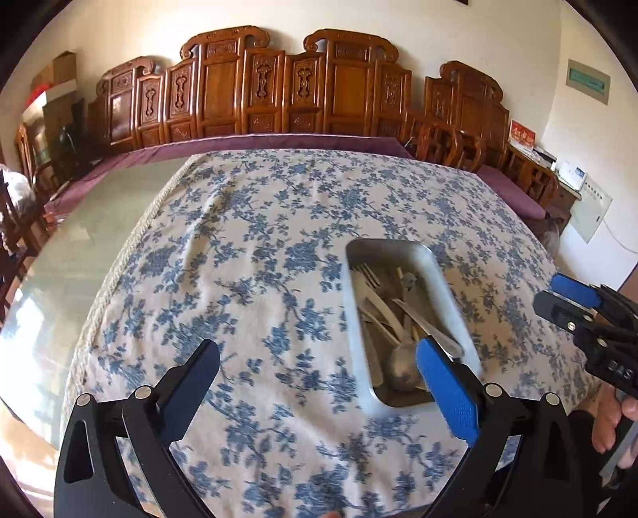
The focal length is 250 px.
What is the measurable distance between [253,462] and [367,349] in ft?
0.559

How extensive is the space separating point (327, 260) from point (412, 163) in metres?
0.548

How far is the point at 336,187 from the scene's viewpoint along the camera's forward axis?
1.693ft

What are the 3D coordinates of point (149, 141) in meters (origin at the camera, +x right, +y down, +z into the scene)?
(-1.027, -0.788, 1.072)

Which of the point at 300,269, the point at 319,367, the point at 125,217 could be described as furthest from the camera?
the point at 125,217

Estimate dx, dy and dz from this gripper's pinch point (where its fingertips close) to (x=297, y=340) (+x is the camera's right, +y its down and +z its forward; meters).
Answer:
(-0.024, 0.043, 0.136)

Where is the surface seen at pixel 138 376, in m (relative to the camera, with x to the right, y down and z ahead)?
(-0.206, 0.121, 0.205)

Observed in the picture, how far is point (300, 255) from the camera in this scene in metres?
0.360

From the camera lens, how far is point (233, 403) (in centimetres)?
20.9

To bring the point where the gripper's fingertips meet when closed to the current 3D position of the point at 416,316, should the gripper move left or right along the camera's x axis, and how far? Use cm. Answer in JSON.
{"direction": "right", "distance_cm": 11.6}

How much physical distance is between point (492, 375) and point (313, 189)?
46.5cm

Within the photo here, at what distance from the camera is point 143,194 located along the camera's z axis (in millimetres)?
469

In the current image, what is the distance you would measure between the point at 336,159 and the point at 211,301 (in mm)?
517

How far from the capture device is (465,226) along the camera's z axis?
1.533ft

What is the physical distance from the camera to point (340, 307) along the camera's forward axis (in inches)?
11.90

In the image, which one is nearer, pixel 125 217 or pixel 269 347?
pixel 269 347

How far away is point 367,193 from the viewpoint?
508mm

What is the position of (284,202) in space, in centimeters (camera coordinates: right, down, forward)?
(-6.6, -13.2, 45.5)

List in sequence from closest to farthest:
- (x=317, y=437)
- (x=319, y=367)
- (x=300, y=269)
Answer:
(x=317, y=437) → (x=319, y=367) → (x=300, y=269)

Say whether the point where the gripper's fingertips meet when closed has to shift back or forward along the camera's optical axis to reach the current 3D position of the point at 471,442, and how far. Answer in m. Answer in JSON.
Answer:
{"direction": "back", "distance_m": 0.076}

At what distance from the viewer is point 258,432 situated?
0.633 feet

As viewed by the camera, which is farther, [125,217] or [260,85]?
[260,85]

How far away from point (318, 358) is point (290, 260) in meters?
0.151

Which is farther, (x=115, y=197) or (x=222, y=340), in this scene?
(x=115, y=197)

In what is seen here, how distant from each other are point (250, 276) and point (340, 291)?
0.123 meters

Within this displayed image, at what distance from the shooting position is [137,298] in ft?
0.907

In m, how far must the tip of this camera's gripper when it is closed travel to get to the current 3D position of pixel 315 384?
0.131
